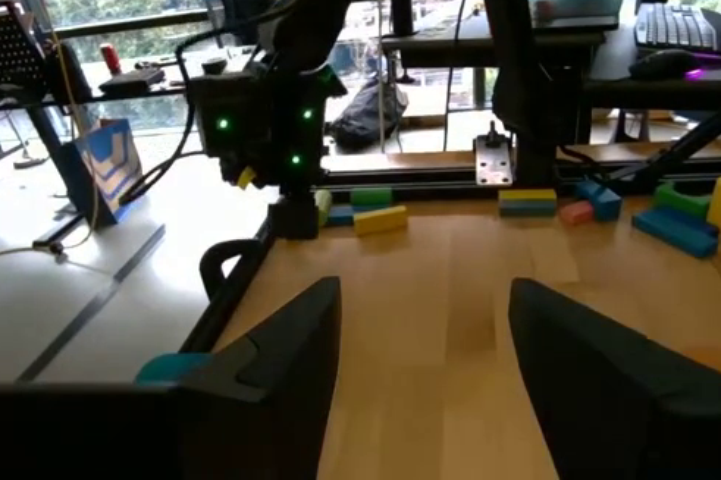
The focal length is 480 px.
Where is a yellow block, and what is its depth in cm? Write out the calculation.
Pixel: (383, 220)
Edges: (355, 225), (407, 215)
Span in pixels = √((407 − 355)² + (225 − 215)²) = 53 px
Actual span ≈ 7.1 cm
Distance from the camera = focal length × actual span / span in pixels = 480 × 7.1 / 53 = 64.3 cm
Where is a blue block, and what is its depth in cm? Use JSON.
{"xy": [690, 240], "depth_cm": 52.9}
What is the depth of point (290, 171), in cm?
51.3
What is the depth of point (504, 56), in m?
0.576
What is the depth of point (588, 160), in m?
0.691
